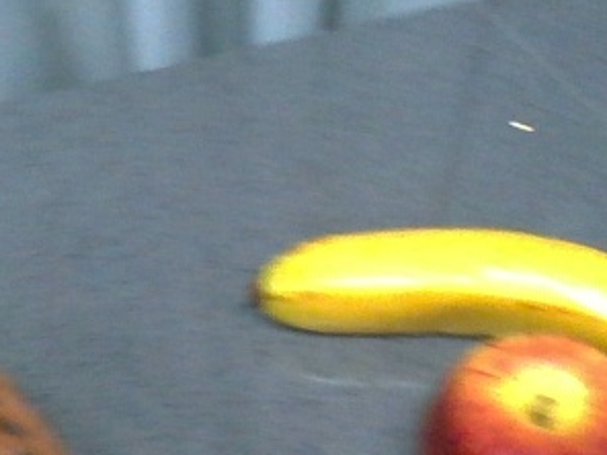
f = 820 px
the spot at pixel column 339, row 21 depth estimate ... 554 millimetres.
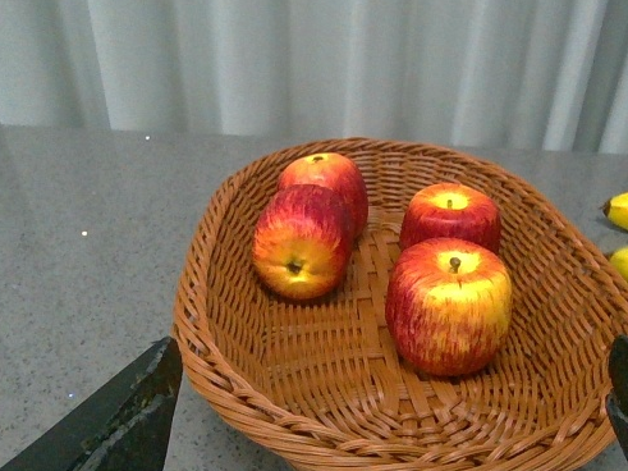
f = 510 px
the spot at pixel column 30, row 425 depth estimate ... 267 millimetres.
